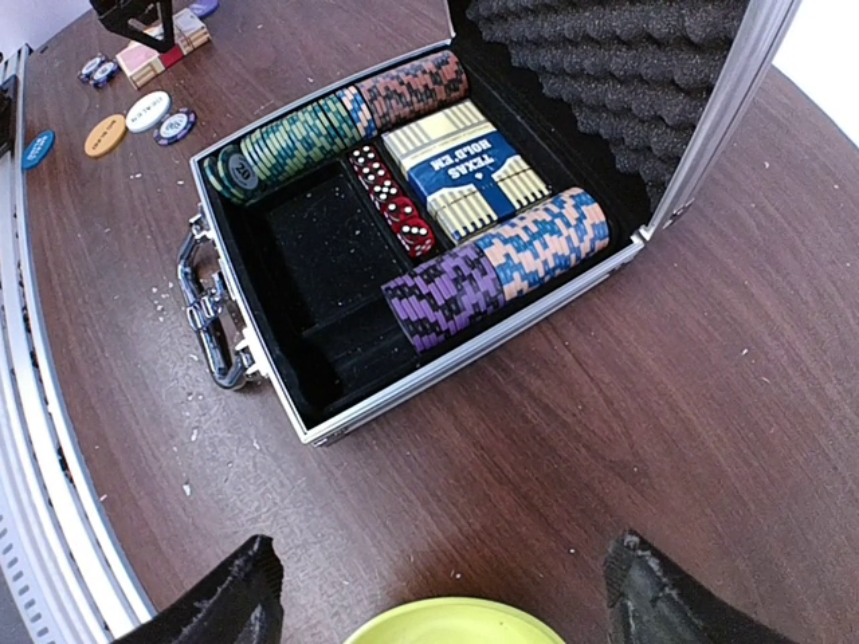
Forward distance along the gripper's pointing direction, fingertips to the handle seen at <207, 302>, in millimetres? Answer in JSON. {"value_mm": 161}
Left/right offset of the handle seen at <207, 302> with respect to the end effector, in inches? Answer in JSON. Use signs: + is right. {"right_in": -5.3}
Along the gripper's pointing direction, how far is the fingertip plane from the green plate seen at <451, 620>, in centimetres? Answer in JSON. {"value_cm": 5.2}
